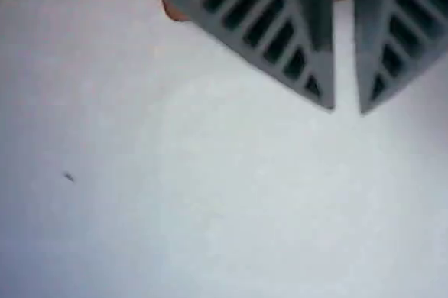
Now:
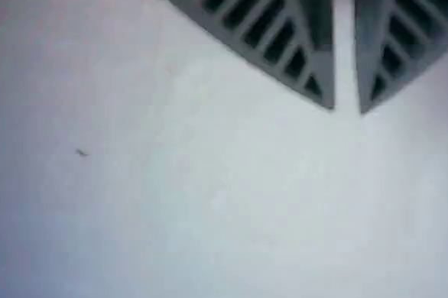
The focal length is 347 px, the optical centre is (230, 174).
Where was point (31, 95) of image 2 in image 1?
[11, 52]
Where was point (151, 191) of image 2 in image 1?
[143, 169]
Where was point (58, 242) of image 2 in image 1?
[33, 221]
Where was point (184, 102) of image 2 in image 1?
[185, 72]
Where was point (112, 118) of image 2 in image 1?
[102, 85]
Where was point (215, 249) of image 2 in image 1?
[211, 238]
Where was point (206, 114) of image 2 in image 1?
[209, 88]
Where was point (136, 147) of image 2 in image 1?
[128, 119]
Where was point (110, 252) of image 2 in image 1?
[92, 235]
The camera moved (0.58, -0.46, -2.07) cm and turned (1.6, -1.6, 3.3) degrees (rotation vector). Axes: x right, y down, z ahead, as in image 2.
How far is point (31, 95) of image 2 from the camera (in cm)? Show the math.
In image 1: (11, 52)
Lens distortion: small
Without the rotation = (11, 52) rotated by (-1.6, 1.6, -3.3) degrees = (20, 77)
Disparity in y = 77 − 95 = -18 px
Pixels from centre = 77 − 174 = -97 px
Depth = (focal length × move down − pixels from centre × move ahead) ÷ disparity = (347 × (-0.46) − (-97) × (-2.07)) ÷ (-18) = (-159.62 − 200.79) ÷ (-18) = -360.41 ÷ (-18) = 20.0 cm
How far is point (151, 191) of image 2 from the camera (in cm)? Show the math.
In image 1: (143, 169)
Lens distortion: small
Without the rotation = (143, 169) rotated by (-1.6, 1.6, -3.3) degrees = (153, 183)
Disparity in y = 183 − 191 = -8 px, too small to triangulate
Depth ≈ 19.3 cm
